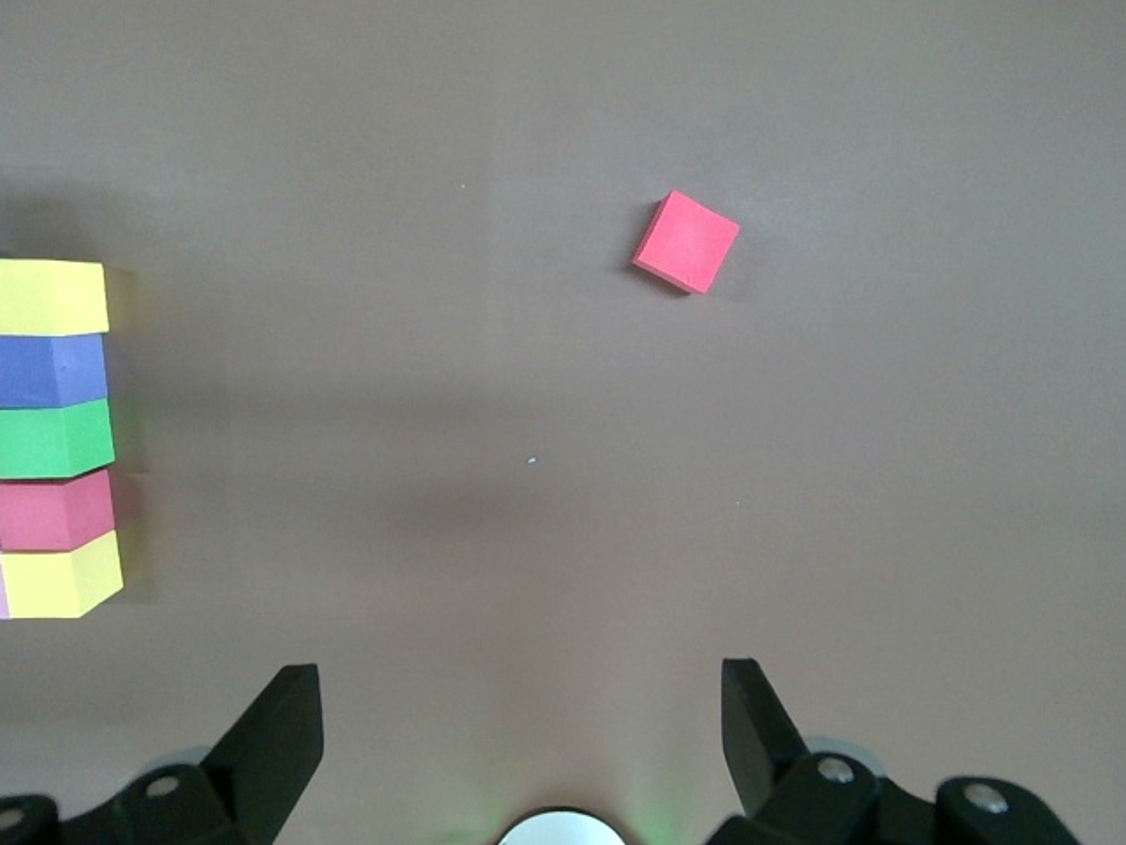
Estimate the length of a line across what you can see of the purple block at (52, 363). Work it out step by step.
Real span ≈ 5.8 cm
Opposite edges: (52, 337), (53, 408)
Apparent span = sqrt((53 - 52)^2 + (408 - 337)^2) = 71 px
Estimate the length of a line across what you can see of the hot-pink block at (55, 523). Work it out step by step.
Real span ≈ 6.2 cm
Opposite edges: (51, 481), (59, 551)
Apparent span = sqrt((59 - 51)^2 + (551 - 481)^2) = 70 px
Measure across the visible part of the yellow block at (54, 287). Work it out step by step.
Real span ≈ 5.9 cm
Opposite edges: (54, 261), (54, 335)
Apparent span = 335 - 261 = 74 px
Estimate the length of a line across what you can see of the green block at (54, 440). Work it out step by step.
Real span ≈ 5.8 cm
Opposite edges: (51, 409), (58, 477)
Apparent span = sqrt((58 - 51)^2 + (477 - 409)^2) = 68 px
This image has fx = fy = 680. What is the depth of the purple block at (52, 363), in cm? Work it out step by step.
Depth = focal length * real span / apparent span = 680 * 5.8 / 71 = 55.5 cm
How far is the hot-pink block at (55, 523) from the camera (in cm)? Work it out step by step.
Depth = focal length * real span / apparent span = 680 * 6.2 / 70 = 60.2 cm
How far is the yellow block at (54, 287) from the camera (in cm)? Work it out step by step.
Depth = focal length * real span / apparent span = 680 * 5.9 / 74 = 54.2 cm
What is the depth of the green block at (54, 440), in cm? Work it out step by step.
Depth = focal length * real span / apparent span = 680 * 5.8 / 68 = 58.0 cm
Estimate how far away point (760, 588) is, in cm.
65.3
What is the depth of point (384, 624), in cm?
66.2
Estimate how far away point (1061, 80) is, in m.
0.56
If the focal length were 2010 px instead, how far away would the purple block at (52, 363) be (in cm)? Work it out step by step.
Depth = focal length * real span / apparent span = 2010 * 5.8 / 71 = 164.2 cm
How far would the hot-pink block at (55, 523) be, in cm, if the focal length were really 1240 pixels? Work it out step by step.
Depth = focal length * real span / apparent span = 1240 * 6.2 / 70 = 109.8 cm
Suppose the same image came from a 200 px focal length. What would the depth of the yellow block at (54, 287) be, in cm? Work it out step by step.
Depth = focal length * real span / apparent span = 200 * 5.9 / 74 = 15.9 cm
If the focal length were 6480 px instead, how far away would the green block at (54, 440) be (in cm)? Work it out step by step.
Depth = focal length * real span / apparent span = 6480 * 5.8 / 68 = 552.7 cm
